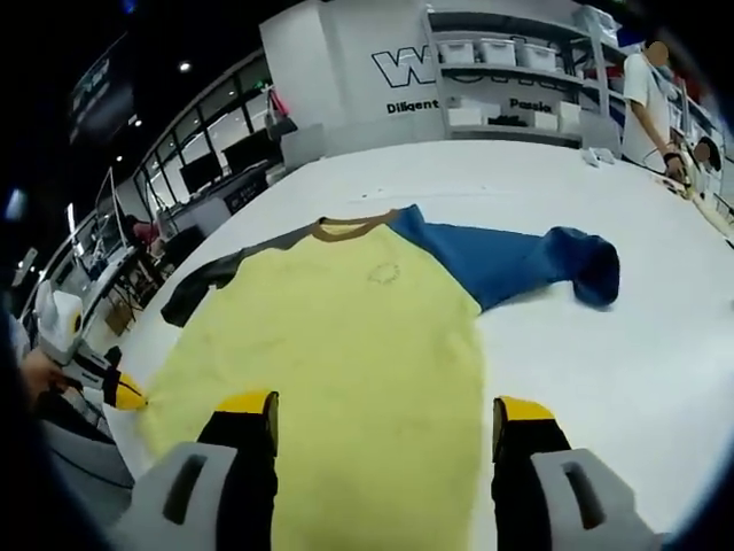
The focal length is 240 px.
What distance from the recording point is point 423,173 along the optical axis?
19.67 inches

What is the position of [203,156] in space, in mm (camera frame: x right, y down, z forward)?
(-2073, -1533, 1943)

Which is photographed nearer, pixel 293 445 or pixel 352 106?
pixel 293 445

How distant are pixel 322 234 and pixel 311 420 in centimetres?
26.7

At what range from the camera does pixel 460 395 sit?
0.142 meters

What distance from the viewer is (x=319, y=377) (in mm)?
177

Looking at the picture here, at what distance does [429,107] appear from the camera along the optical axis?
6.303ft

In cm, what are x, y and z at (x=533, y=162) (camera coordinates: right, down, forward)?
(40.9, -33.7, 49.1)

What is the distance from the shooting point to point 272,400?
3.57 inches

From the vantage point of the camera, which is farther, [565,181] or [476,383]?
[565,181]

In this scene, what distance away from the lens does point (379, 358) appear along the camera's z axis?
18.0 centimetres

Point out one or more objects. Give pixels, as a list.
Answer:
- person (648, 98)

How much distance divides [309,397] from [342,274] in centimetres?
14.1

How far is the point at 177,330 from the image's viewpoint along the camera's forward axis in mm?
270

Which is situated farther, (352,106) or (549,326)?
(352,106)

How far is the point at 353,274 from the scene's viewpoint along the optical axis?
26.1 cm

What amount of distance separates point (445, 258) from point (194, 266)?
1.730 ft

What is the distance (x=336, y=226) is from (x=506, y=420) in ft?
1.125
